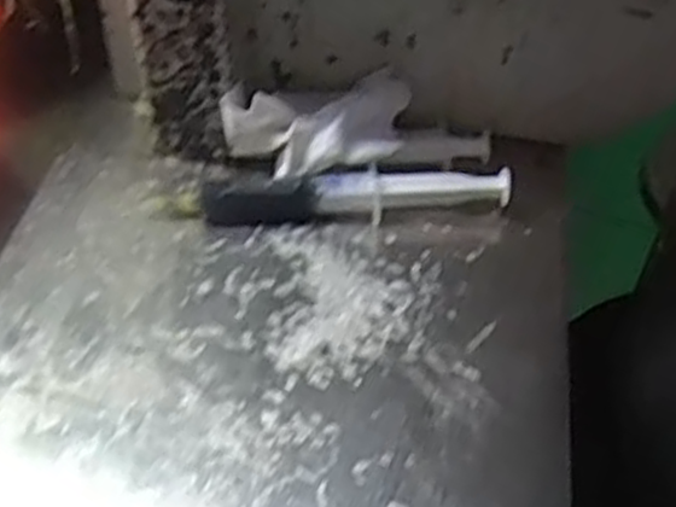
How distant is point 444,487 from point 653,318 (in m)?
0.182

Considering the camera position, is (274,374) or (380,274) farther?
(380,274)

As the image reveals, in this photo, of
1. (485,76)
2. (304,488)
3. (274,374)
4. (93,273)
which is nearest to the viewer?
(304,488)

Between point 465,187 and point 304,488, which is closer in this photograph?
point 304,488

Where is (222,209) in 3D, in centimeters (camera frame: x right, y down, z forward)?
(-5.0, -1.9, 40.9)

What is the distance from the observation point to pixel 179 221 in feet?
1.346

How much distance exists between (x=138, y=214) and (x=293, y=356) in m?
0.106

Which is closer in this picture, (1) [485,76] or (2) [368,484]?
(2) [368,484]

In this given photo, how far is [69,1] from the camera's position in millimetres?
435

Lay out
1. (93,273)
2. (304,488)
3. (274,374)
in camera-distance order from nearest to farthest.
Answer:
(304,488), (274,374), (93,273)

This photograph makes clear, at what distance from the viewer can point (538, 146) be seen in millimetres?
450

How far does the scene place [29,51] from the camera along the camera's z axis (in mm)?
501

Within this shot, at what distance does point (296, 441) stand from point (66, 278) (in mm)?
125

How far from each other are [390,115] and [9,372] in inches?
7.84

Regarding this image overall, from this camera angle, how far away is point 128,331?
0.371 m

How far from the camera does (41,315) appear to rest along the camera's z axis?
0.375m

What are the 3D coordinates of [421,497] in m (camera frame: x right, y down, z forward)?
(0.029, 0.084, 0.320)

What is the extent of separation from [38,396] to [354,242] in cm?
14.5

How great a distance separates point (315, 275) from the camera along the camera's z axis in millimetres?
390

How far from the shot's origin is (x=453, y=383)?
35.4cm

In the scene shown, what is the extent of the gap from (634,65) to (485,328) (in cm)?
14.8

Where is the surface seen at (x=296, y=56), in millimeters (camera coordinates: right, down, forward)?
(-20, -93, 439)

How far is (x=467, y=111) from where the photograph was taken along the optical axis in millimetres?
447
